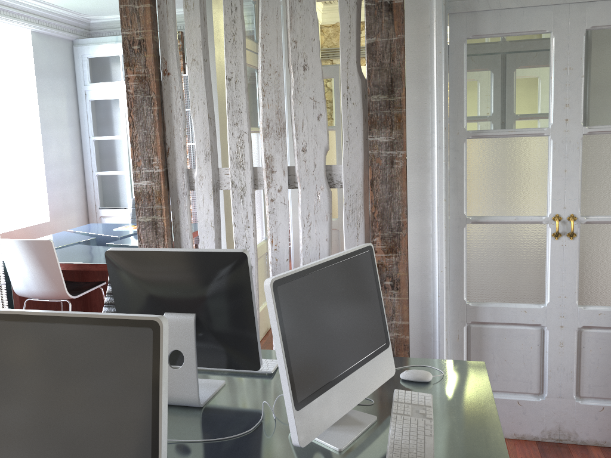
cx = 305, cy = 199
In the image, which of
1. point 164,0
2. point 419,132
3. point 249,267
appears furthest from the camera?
point 164,0

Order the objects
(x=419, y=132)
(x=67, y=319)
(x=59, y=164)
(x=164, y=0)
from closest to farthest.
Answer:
(x=67, y=319)
(x=419, y=132)
(x=164, y=0)
(x=59, y=164)

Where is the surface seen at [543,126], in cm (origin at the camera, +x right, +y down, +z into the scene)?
(110, -34, 244)

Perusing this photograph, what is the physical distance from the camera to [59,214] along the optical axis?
20.2 feet

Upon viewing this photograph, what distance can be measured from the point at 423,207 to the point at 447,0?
0.97 m

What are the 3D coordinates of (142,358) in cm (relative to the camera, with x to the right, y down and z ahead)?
(-32, 31, 103)

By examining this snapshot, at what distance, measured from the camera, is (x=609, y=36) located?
233 cm

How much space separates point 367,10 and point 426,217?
3.35 feet

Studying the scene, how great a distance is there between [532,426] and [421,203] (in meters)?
1.24

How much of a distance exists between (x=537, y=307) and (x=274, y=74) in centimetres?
172

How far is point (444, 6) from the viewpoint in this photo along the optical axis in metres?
2.40

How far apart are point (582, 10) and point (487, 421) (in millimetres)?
1825

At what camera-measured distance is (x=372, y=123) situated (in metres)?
2.55

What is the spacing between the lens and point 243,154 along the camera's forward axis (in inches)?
109

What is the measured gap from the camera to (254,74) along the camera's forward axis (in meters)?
3.99

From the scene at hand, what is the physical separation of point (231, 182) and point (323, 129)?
56 centimetres

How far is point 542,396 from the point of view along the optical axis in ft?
8.55

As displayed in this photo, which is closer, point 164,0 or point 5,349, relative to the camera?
point 5,349

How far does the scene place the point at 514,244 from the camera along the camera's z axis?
2537 millimetres

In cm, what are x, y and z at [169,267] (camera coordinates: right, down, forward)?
(-42, 21, 165)

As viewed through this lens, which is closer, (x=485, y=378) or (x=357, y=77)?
(x=485, y=378)

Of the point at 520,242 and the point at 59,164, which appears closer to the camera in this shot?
the point at 520,242

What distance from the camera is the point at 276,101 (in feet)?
8.79
